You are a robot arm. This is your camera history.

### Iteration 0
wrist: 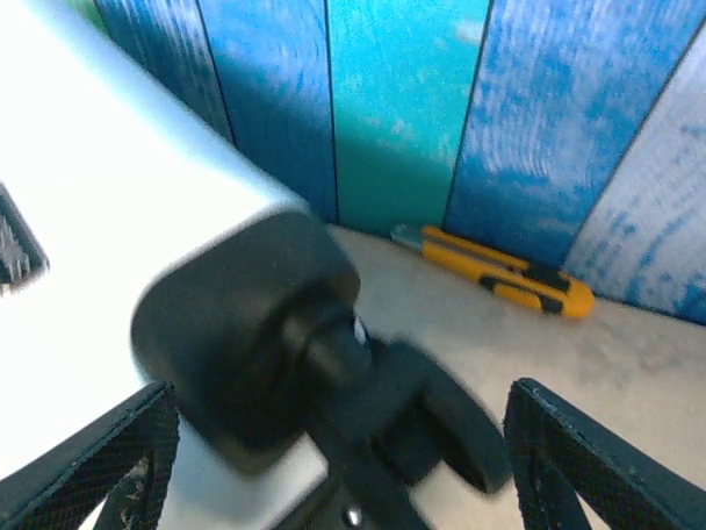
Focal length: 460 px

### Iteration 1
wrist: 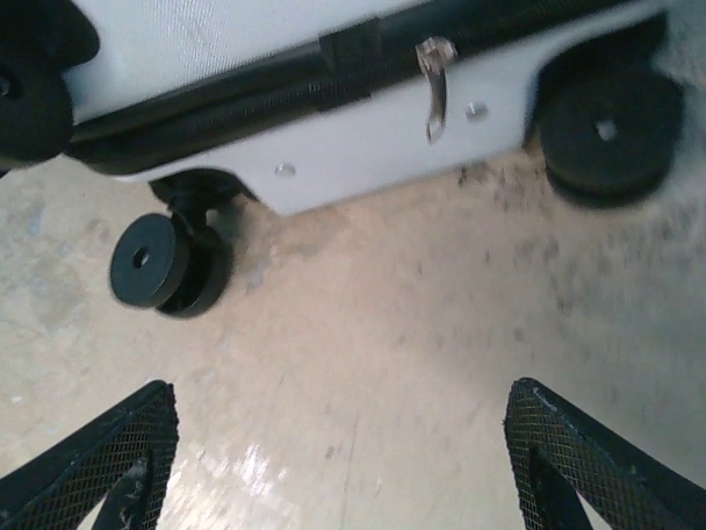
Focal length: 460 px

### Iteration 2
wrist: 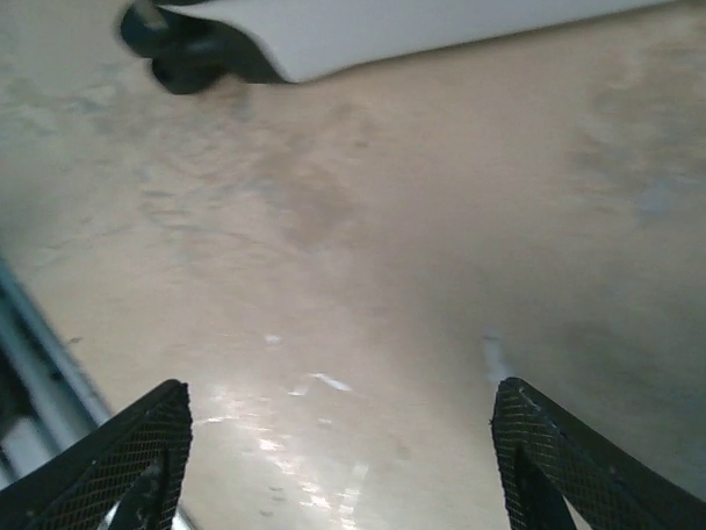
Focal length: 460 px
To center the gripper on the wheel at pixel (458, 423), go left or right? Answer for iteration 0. right
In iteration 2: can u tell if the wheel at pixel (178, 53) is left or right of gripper left
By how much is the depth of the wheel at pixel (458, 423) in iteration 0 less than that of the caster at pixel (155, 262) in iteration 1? 130 mm
